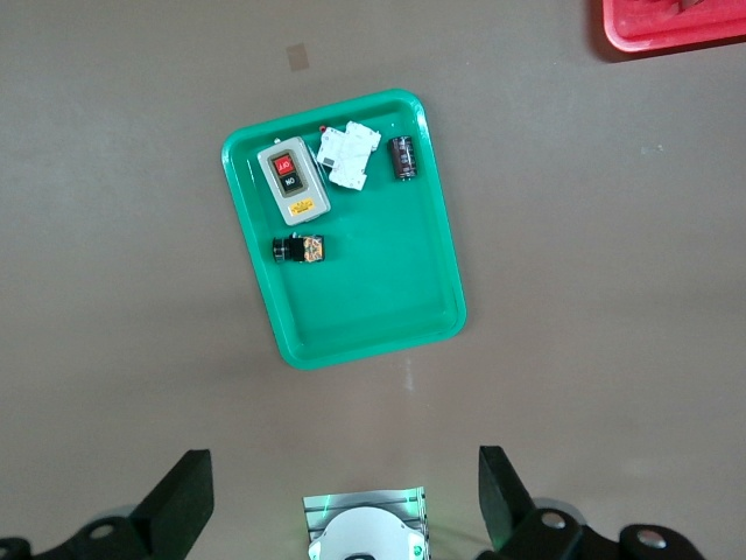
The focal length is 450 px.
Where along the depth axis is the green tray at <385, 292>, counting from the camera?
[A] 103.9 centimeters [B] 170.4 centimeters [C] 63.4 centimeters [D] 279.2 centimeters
[C]
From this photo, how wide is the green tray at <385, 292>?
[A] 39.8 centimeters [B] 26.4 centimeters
[B]
